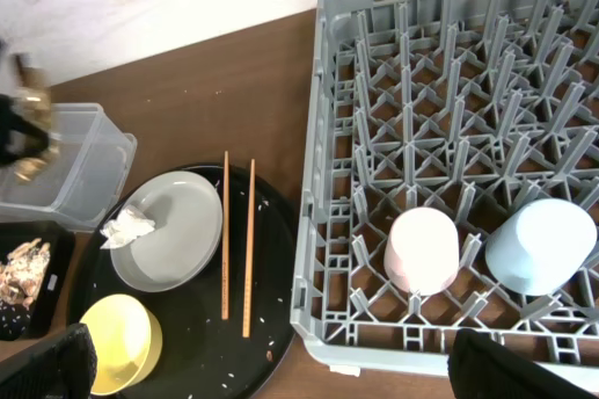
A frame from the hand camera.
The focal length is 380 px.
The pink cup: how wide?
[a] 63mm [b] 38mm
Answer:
a
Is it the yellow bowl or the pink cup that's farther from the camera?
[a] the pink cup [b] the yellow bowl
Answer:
b
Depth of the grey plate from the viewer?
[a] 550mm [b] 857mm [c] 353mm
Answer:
a
